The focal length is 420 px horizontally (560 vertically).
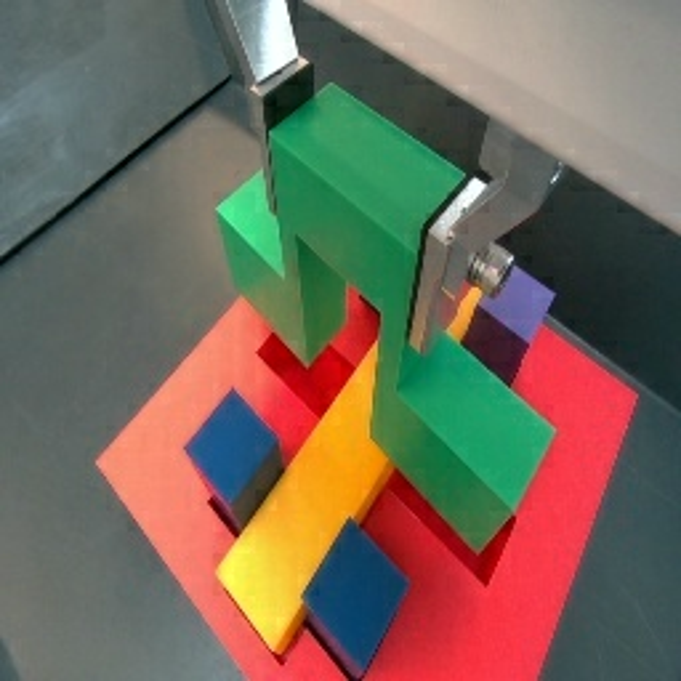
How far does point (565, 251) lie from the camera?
0.304m

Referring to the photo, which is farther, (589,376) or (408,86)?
(408,86)

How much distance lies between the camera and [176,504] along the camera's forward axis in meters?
0.225

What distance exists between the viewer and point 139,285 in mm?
354

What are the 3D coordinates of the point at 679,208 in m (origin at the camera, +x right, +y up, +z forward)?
(0.052, 0.015, 0.061)

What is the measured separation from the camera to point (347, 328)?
0.891 feet

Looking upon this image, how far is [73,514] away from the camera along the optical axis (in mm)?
276

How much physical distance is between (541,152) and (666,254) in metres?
0.245

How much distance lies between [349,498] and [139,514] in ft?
0.380

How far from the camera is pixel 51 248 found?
0.372 m

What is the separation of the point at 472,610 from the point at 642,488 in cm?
16.6

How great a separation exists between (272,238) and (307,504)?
0.313 feet

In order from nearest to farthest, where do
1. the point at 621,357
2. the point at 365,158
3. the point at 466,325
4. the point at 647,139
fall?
the point at 647,139 < the point at 365,158 < the point at 466,325 < the point at 621,357

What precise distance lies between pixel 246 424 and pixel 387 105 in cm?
28.0

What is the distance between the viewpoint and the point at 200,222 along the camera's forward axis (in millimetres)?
384

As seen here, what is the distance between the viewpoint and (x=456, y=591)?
206 millimetres

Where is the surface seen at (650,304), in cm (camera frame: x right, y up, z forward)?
(21.7, 1.8, 28.1)

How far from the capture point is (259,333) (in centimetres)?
27.0

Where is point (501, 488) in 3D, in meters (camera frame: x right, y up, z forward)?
(0.057, -0.038, 0.141)

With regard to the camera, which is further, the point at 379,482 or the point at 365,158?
the point at 379,482

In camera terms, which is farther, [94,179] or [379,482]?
[94,179]

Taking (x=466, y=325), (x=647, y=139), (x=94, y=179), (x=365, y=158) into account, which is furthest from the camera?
(x=94, y=179)

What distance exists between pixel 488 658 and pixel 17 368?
357 mm
